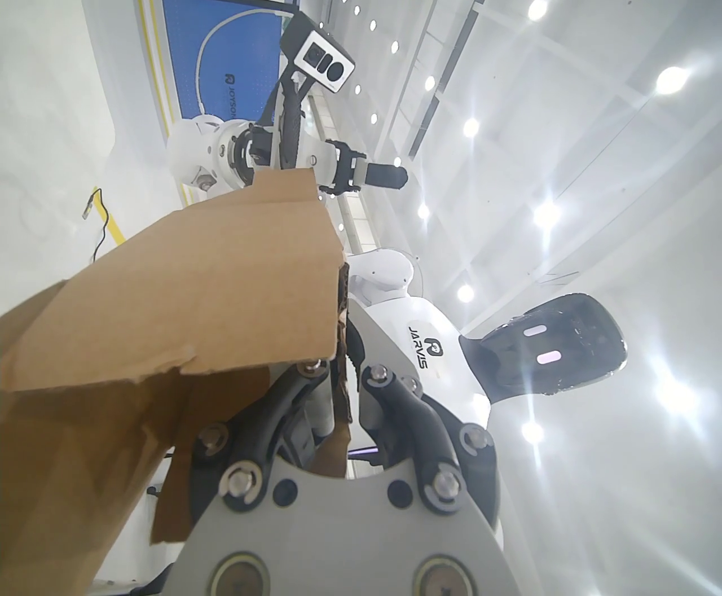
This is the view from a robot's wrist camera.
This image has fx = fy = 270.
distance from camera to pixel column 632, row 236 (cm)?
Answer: Roughly 314.5 cm.
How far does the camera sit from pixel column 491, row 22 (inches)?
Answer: 151.8 in or so.
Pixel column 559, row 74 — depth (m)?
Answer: It's roughly 3.390 m from the lens.
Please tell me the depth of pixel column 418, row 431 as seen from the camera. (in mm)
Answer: It's 71 mm away.
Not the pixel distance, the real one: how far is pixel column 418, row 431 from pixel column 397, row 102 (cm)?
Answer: I get 704.4 cm.
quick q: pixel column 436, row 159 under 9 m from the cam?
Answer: yes
